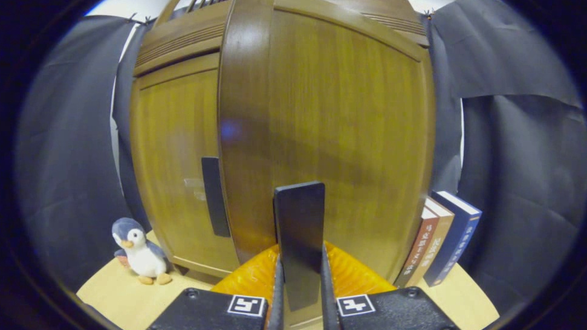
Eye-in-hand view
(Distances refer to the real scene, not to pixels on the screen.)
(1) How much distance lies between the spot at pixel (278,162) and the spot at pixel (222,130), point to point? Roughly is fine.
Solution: approx 4 centimeters
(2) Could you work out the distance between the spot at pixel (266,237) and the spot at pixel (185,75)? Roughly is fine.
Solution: My estimate is 27 centimeters.
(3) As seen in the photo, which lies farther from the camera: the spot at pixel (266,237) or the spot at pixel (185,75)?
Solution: Farther: the spot at pixel (185,75)
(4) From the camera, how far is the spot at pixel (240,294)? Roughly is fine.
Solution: Looks like 7 centimeters.
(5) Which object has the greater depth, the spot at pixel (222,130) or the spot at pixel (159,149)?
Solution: My answer is the spot at pixel (159,149).
